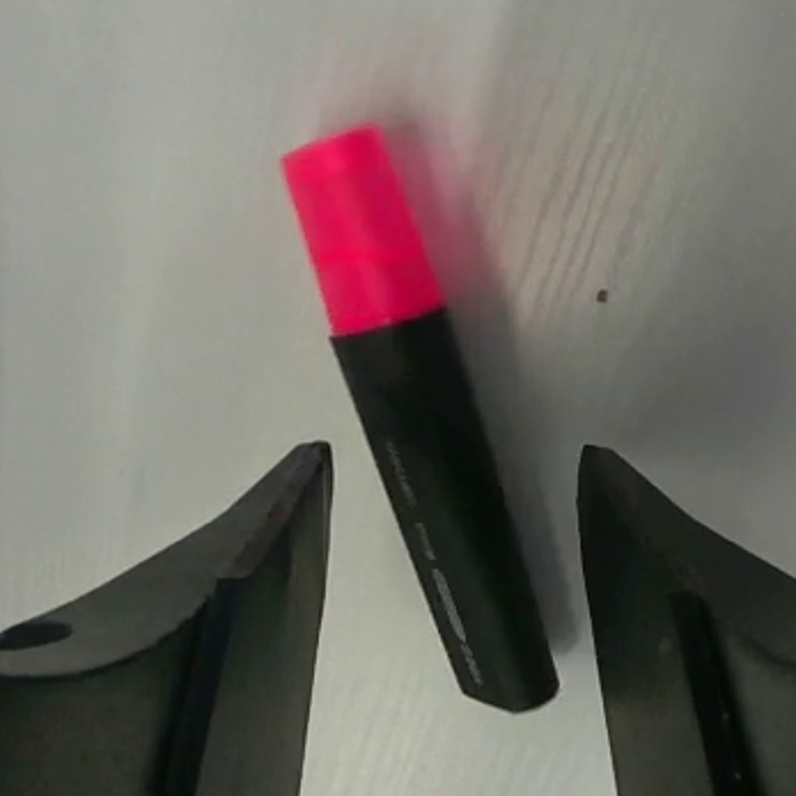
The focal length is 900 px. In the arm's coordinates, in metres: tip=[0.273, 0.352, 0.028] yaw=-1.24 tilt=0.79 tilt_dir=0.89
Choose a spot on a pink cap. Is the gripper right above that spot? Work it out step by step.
Pink cap: at (377, 281)
Where the gripper would land: (462, 461)
Offset right in the picture: about -0.014 m
Offset up in the picture: about 0.030 m
Picture right, in the arm's axes = (cos(yaw), sin(yaw)) = (cos(-1.24), sin(-1.24)) = (0.325, -0.946)
Picture up, in the arm's axes = (-sin(yaw), cos(yaw)) = (0.946, 0.325)
Move = offset right * picture right + offset up * picture up = -0.014 * (0.325, -0.946) + 0.030 * (0.946, 0.325) = (0.024, 0.023) m
Target = tip + move = (0.273, 0.352) + (0.024, 0.023) = (0.297, 0.375) m
Length of the move = sqrt(0.024^2 + 0.023^2) = 0.033 m
Lined up (within 0.02 m)? 0.033 >= 0.02, so no
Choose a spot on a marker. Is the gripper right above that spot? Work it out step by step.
Marker: at (393, 340)
Where the gripper would land: (462, 461)
Offset right in the picture: about -0.011 m
Offset up in the picture: about 0.021 m
Picture right, in the arm's axes = (cos(yaw), sin(yaw)) = (cos(-1.24), sin(-1.24)) = (0.325, -0.946)
Picture up, in the arm's axes = (-sin(yaw), cos(yaw)) = (0.946, 0.325)
Move = offset right * picture right + offset up * picture up = -0.011 * (0.325, -0.946) + 0.021 * (0.946, 0.325) = (0.016, 0.017) m
Target = tip + move = (0.273, 0.352) + (0.016, 0.017) = (0.289, 0.369) m
Length of the move = sqrt(0.016^2 + 0.017^2) = 0.023 m
Lined up (within 0.02 m)? 0.023 >= 0.02, so no
